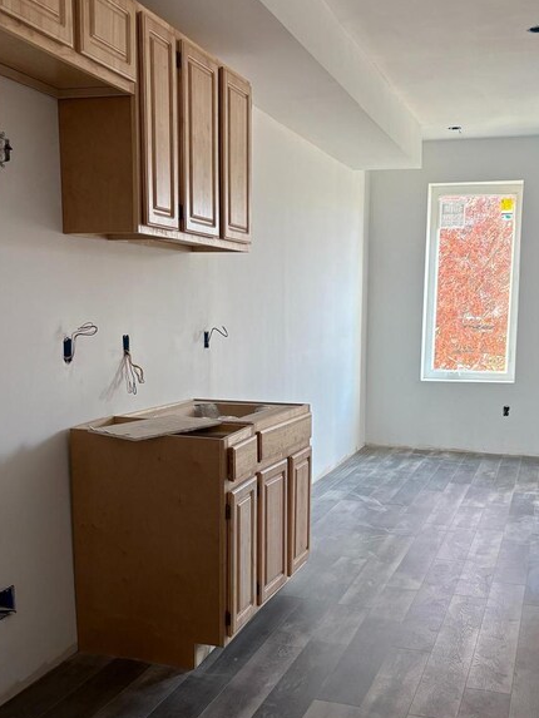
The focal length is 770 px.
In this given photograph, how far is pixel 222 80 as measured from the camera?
137 inches

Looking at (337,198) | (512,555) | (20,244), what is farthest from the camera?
(337,198)

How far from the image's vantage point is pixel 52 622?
2972 millimetres

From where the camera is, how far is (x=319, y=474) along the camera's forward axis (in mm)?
6257

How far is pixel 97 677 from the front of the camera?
2894 mm

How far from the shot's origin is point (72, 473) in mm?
3076

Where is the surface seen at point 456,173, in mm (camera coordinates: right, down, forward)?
(1741, -1708, 7264)

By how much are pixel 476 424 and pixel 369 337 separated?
1350 mm

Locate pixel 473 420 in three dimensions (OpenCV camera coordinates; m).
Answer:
(1.97, 0.59, 7.36)

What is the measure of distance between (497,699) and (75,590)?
5.56 feet

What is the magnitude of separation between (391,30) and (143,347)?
2224mm

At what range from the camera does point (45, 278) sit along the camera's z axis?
2924 mm

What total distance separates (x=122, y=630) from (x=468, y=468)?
14.3 feet

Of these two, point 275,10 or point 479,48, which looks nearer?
point 275,10

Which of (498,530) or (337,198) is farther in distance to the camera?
(337,198)

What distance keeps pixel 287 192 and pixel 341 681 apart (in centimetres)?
346

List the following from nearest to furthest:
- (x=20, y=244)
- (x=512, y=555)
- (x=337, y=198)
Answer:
(x=20, y=244)
(x=512, y=555)
(x=337, y=198)

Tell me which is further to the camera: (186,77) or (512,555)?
(512,555)

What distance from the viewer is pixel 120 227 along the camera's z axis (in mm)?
2957

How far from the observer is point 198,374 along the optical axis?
13.6 ft

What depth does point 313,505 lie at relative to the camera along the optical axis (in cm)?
539

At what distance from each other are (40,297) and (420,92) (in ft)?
11.9

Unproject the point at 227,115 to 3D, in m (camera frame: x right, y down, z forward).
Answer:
(-0.18, -1.06, 3.53)
